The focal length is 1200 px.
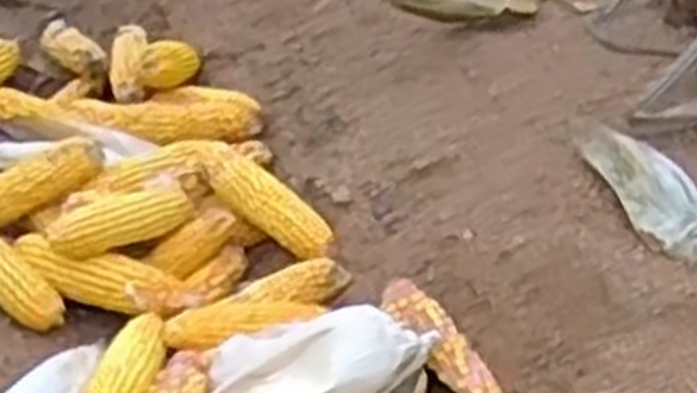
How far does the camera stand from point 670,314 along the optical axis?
3.034ft

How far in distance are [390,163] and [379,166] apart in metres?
0.013

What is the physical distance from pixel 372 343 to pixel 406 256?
17.8 cm

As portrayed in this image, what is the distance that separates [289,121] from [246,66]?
0.129m

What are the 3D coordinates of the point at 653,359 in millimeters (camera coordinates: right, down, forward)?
(231, 124, 892)

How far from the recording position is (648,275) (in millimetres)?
955

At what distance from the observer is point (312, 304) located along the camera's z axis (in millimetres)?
1056

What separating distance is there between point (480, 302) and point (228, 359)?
21.3 centimetres

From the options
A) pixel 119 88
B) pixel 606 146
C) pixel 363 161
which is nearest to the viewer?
pixel 606 146

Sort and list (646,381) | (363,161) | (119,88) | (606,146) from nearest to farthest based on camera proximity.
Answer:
(646,381)
(606,146)
(363,161)
(119,88)

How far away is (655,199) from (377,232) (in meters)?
0.267

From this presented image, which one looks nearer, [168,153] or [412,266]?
[412,266]

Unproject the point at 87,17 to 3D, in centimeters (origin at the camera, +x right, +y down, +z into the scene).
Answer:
(-33.7, -23.1, 161.0)

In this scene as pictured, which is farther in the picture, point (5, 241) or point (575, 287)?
point (5, 241)

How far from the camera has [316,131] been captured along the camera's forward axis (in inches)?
49.89

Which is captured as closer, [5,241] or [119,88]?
[5,241]

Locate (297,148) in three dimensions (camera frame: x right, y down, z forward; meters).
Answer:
(-0.052, -0.050, 1.268)

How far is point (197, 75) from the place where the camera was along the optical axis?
1420 mm

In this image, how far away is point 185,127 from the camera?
1.271 metres

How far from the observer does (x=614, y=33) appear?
124.5cm

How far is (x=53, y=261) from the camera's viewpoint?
110.4 cm

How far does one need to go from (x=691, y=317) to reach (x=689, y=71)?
32.0 centimetres

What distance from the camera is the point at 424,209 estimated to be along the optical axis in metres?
1.111
